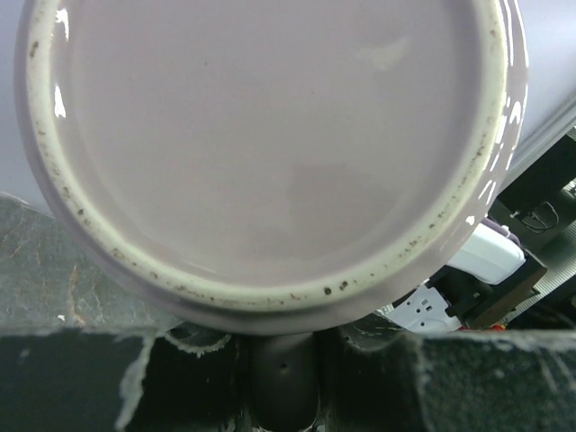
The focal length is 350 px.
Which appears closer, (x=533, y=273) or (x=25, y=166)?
(x=533, y=273)

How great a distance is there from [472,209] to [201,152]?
0.053 m

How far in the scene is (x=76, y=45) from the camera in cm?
6.4

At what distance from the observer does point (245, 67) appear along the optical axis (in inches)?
2.54

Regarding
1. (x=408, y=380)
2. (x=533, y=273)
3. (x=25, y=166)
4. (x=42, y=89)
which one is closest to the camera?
(x=408, y=380)

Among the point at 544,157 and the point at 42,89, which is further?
the point at 544,157

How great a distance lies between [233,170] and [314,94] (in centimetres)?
2.0

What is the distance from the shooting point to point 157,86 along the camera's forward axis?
6.4 centimetres

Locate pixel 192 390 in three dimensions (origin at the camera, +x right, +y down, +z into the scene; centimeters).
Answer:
(-1.0, 1.8, 3.6)

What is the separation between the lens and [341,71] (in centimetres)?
6.5

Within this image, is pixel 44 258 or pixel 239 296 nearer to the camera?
pixel 239 296

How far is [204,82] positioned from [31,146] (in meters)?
0.034

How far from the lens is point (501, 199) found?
0.858 metres

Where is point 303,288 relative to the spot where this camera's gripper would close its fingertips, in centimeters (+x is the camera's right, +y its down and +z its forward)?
(0.4, -0.6, -8.4)

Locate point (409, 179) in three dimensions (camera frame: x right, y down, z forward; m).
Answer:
(0.022, -0.007, 0.066)

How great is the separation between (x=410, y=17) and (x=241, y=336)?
0.228 feet

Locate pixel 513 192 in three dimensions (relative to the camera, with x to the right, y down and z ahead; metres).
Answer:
(0.533, -0.056, 0.844)

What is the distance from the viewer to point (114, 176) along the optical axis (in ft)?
0.214

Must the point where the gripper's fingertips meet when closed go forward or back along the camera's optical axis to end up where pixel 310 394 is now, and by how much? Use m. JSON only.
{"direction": "back", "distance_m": 0.071}

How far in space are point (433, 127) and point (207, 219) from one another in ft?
0.150

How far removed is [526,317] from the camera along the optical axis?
143.05 inches

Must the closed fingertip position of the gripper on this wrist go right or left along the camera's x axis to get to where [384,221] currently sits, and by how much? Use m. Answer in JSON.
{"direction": "right", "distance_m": 0.019}

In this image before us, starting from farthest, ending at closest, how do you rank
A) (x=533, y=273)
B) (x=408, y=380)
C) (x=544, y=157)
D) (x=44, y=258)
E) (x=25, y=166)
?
(x=544, y=157) → (x=25, y=166) → (x=44, y=258) → (x=533, y=273) → (x=408, y=380)

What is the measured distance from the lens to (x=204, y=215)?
6.6 cm

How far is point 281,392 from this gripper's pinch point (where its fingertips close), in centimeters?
7.6

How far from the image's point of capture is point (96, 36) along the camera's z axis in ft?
0.211
